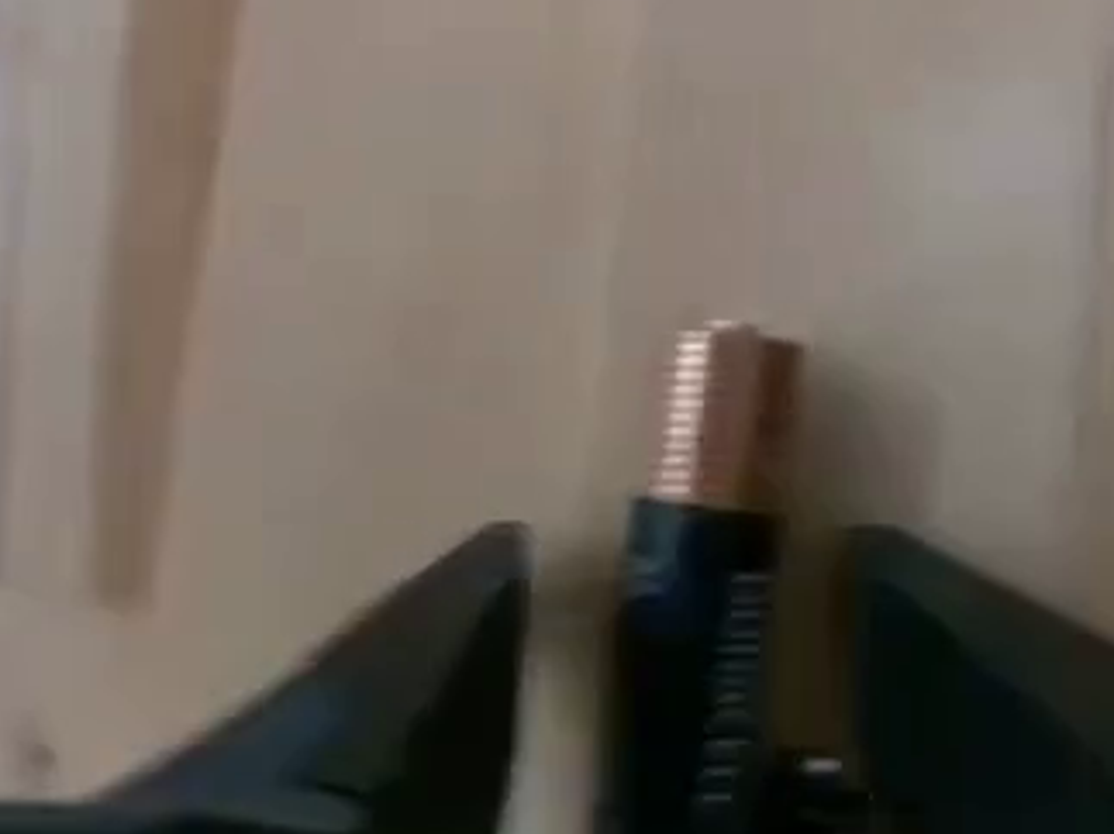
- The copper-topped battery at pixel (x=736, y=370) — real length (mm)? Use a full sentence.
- The actual length of the copper-topped battery at pixel (x=736, y=370) is close to 16 millimeters.
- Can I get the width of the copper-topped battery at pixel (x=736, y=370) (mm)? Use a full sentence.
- To grasp the copper-topped battery at pixel (x=736, y=370), the gripper must open about 11 millimeters.
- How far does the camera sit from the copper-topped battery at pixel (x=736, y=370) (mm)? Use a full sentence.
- The picture puts the copper-topped battery at pixel (x=736, y=370) at a depth of 94 millimeters.
